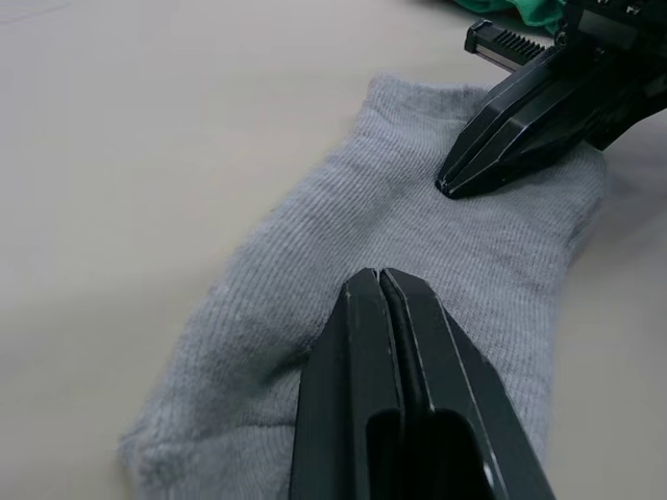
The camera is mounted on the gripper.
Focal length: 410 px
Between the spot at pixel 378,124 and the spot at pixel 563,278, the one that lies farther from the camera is the spot at pixel 378,124.
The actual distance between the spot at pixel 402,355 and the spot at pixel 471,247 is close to 6.4 centimetres.
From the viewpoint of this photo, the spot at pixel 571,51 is 14.9 centimetres away.
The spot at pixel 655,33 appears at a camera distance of 13.0 centimetres.
